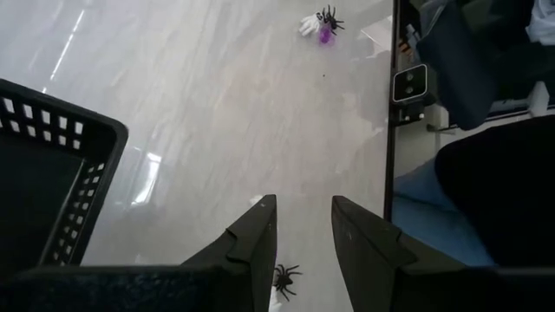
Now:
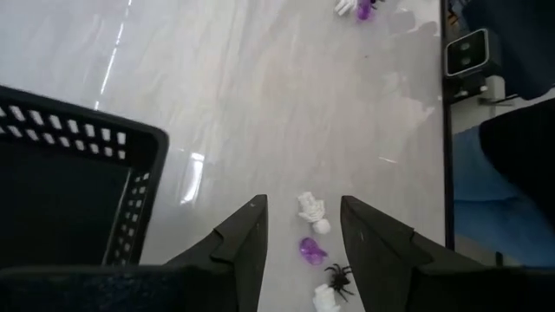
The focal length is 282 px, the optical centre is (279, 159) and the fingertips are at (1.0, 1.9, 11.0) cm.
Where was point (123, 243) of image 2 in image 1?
[64, 244]
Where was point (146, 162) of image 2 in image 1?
[102, 154]
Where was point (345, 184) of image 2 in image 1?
[296, 192]
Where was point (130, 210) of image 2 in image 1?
[80, 200]
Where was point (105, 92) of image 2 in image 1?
[56, 78]
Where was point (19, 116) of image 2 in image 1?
out of view
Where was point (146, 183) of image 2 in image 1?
[100, 174]
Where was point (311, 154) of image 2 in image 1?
[267, 161]
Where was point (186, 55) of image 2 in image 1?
[151, 54]
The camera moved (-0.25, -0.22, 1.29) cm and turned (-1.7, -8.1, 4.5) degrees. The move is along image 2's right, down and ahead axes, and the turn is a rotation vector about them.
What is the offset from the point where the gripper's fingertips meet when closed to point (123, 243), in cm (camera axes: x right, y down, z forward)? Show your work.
In image 1: (64, 244)
Lens distortion: small, but there's too little parallax to triangulate reliably
Depth by eye ≈ 14.3 cm
Right of the camera = (x - centre x) × depth / focal length = (123 - 279) × 14.3 / 282 = -7.9 cm
Down from the camera = (y - centre y) × depth / focal length = (243 - 159) × 14.3 / 282 = 4.3 cm
From the fingertips = (right, down, depth) - fingertips = (-7.9, 4.3, 14.3) - (1.0, 1.9, 11.0) = (-8.9, 2.4, 3.3) cm
Between the fingers? no
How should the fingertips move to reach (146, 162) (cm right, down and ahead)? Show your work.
In image 1: (102, 154)
Lens distortion: small
Corrected for the turn = (102, 154) rotated by (1.7, 8.1, -4.5) degrees = (153, 158)
Shift in x = 153 - 146 = 7 px, too small to triangulate
Depth by eye ≈ 14.8 cm
Right of the camera = (x - centre x) × depth / focal length = (146 - 279) × 14.8 / 282 = -7.0 cm
Down from the camera = (y - centre y) × depth / focal length = (162 - 159) × 14.8 / 282 = 0.2 cm
From the fingertips = (right, down, depth) - fingertips = (-7.0, 0.2, 14.8) - (1.0, 1.9, 11.0) = (-8.0, -1.7, 3.8) cm
Between the fingers? no
